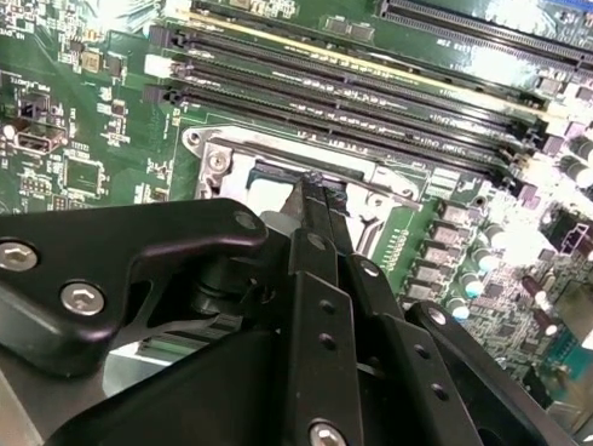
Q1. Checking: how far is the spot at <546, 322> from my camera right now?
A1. about 0.230m

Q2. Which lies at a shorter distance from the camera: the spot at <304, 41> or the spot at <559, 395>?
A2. the spot at <304, 41>

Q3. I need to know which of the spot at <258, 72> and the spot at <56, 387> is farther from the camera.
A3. the spot at <258, 72>

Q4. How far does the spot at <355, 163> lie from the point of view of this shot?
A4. about 0.203m

